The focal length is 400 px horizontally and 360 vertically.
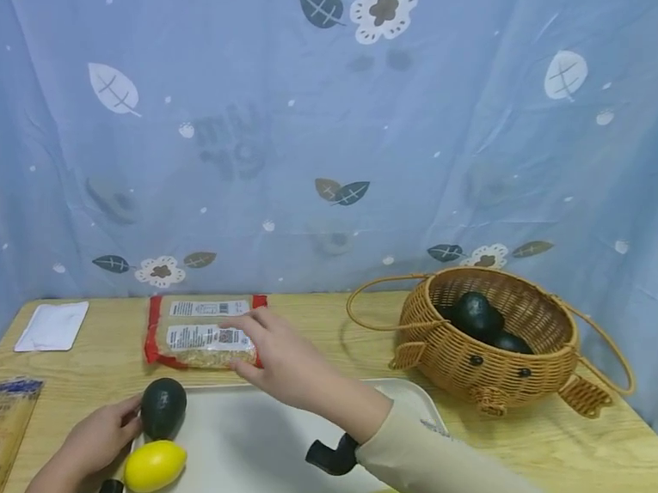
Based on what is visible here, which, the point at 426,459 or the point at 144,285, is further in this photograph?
the point at 144,285

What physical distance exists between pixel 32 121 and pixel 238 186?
1.023ft

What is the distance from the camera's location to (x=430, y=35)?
54.2 centimetres

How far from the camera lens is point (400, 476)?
37.9 cm

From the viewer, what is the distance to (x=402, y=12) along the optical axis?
1.682 feet

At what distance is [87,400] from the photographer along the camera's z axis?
552mm

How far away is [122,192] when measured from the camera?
586 millimetres

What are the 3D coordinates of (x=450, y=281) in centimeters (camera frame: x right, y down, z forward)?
(20.9, 6.7, 77.6)

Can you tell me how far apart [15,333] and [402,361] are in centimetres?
64.9

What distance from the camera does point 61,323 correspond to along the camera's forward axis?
64.1 cm

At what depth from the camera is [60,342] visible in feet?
2.01

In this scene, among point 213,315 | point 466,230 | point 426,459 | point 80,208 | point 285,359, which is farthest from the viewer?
point 466,230

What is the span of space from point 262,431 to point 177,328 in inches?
8.75

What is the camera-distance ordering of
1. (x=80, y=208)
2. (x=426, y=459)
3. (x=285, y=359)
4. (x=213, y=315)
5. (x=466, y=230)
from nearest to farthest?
(x=426, y=459)
(x=285, y=359)
(x=80, y=208)
(x=213, y=315)
(x=466, y=230)

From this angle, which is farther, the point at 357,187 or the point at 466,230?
the point at 466,230

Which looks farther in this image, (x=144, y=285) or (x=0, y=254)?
(x=144, y=285)

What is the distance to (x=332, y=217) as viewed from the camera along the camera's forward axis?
0.70m

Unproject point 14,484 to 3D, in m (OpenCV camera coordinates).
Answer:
(-0.389, 0.334, 0.442)

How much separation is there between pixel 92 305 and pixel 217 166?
1.368 feet

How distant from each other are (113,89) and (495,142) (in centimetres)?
56.7

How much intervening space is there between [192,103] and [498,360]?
55.5 centimetres

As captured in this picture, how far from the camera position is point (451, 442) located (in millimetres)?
381

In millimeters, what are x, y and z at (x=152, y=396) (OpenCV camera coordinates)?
(-239, 230, 521)
